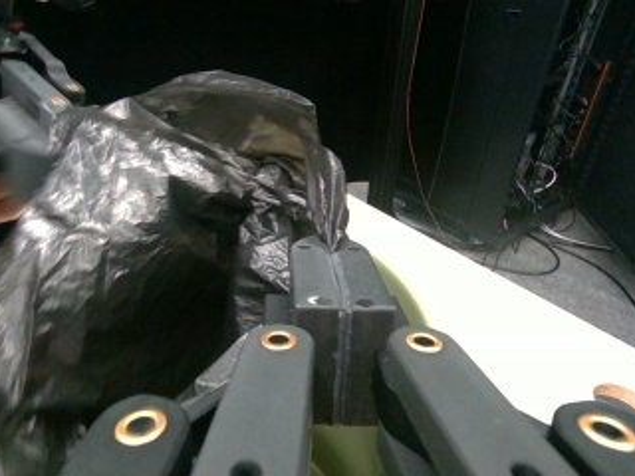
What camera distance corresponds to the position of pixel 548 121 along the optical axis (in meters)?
1.777

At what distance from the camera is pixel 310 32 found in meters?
1.323

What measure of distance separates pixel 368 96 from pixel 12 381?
160.9cm

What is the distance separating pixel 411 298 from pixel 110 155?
0.473 ft

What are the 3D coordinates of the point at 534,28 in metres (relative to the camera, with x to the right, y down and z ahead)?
(0.646, -0.626, 1.337)

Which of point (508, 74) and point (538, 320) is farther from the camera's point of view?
point (508, 74)

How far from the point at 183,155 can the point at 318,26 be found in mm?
1356

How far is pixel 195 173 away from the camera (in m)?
0.123

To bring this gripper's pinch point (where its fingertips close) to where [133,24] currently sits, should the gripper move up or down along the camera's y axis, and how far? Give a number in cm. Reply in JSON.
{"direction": "up", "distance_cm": 52.6}

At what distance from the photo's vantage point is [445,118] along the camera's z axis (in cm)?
157.5

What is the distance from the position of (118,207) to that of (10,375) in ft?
0.150

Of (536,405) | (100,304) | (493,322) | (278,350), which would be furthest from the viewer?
(493,322)

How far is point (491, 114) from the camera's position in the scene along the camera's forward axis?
59.12 inches

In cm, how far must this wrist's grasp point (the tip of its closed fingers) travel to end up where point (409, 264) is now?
47.6

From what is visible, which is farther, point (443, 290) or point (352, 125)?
point (352, 125)

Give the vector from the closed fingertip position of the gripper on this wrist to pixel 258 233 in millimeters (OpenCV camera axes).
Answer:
(-17, -8, 15)

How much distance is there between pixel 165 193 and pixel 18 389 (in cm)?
5.8

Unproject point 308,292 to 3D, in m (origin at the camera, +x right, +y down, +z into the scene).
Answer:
(-0.002, 0.010, 0.082)

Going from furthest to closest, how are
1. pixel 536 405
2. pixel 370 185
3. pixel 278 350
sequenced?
pixel 370 185 → pixel 536 405 → pixel 278 350

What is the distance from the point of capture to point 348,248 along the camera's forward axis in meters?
0.108

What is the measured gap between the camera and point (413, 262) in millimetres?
577

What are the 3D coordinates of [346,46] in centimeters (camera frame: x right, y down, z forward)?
(9.3, -62.9, 142.4)

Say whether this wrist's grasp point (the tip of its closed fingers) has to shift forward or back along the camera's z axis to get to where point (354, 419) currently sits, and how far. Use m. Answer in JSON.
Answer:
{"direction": "back", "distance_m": 0.030}

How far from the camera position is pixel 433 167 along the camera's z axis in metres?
1.685

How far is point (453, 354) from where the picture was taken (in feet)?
0.224

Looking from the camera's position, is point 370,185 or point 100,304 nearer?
point 100,304

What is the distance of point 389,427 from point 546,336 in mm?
470
